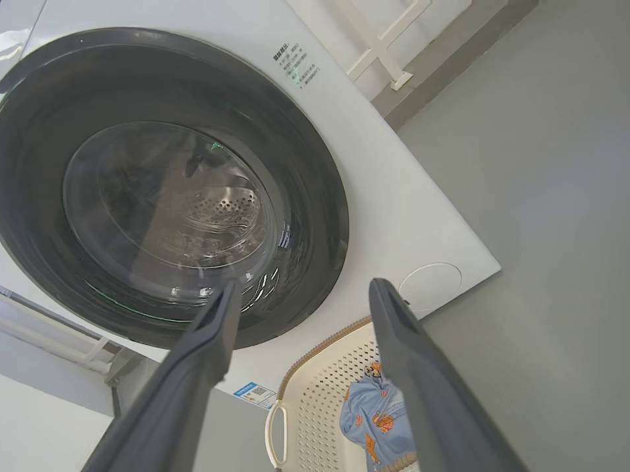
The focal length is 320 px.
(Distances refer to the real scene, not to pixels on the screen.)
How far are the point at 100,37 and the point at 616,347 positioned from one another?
63.5 cm

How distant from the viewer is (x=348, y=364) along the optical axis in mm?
560

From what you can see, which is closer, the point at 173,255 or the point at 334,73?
the point at 334,73

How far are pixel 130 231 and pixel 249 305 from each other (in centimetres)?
20.9

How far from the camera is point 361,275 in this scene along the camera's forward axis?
499 mm

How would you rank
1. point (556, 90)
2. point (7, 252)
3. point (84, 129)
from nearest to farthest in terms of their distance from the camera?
1. point (84, 129)
2. point (7, 252)
3. point (556, 90)

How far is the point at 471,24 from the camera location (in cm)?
100.7

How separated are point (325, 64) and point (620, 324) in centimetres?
45.4

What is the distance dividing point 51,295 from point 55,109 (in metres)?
0.290

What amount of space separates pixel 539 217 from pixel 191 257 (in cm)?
57.4

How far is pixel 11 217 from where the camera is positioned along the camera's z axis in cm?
37.1

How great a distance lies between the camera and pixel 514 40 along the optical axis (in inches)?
36.59

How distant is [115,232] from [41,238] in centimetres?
9.1

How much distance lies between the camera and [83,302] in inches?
18.08

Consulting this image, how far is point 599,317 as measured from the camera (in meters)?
0.409

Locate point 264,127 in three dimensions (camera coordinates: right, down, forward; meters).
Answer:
(-0.051, -0.110, 0.327)

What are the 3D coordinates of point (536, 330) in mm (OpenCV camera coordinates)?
(302, 130, 452)

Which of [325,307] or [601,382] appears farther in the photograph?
[325,307]

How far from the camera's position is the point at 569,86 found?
674 mm

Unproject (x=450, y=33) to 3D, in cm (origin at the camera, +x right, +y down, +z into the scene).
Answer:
(44.5, -66.6, 107.0)

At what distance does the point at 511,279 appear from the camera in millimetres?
519

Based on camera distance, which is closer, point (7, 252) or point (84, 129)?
point (84, 129)

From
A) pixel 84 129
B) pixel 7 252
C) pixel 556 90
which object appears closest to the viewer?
pixel 84 129
